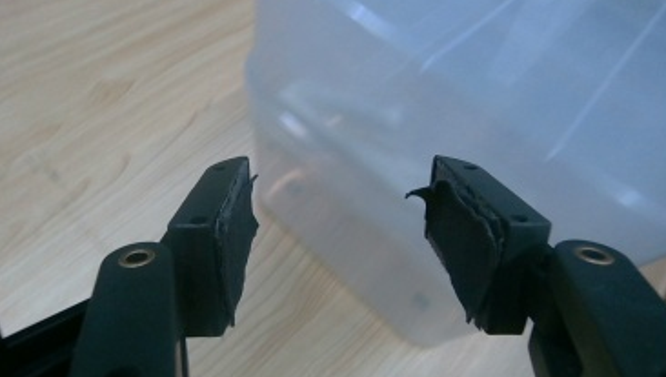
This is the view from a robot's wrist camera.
Query: Checking: how far is the surface at [408, 243] from my camera right now? Give it in cm. Reply in plain English.
Result: Close to 18 cm.
Query: Checking: how far is the surface at [84, 281] from my camera right now? Give it in cm. Reply in plain English.
Result: Close to 24 cm.
Query: Checking: how far is the surface at [455, 357] from my camera right now? Give it in cm. Reply in plain English.
Result: Close to 25 cm.
